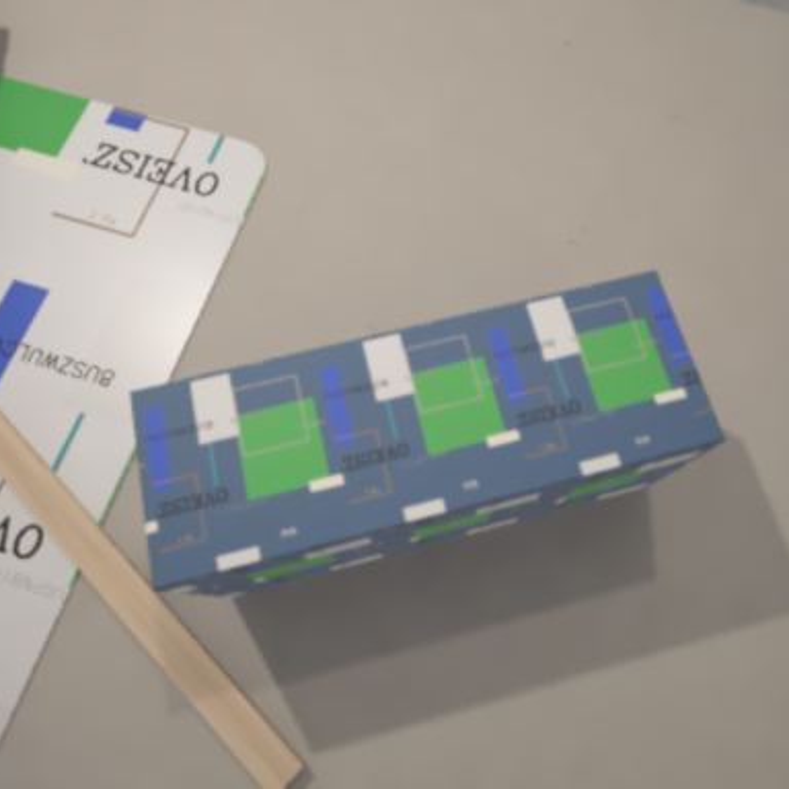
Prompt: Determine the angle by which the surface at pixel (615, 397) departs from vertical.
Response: Around 90°

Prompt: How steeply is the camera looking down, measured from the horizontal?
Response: Around 71°

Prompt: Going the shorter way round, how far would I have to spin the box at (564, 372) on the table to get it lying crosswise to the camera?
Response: Around 13°

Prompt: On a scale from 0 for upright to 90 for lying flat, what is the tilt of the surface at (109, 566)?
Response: Around 89°

